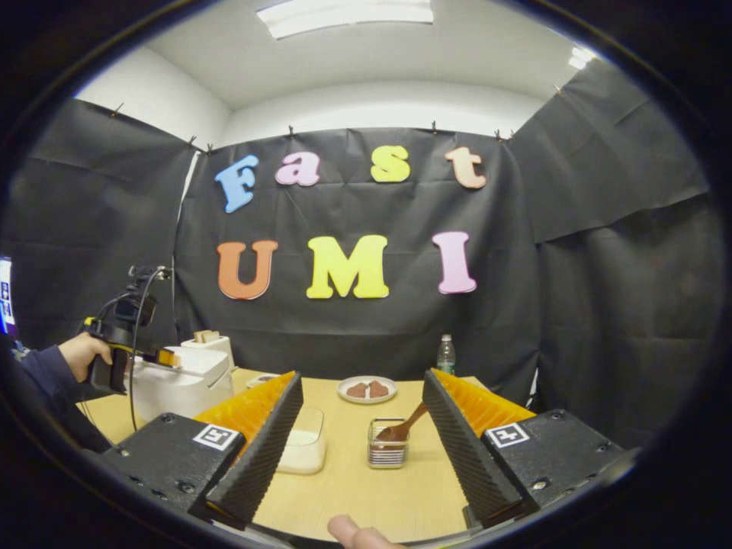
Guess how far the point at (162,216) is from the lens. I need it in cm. 89.1cm or so.
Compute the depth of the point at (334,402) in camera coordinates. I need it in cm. Looks like 66.2cm.
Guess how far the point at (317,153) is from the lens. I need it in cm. The depth is 113.1cm.
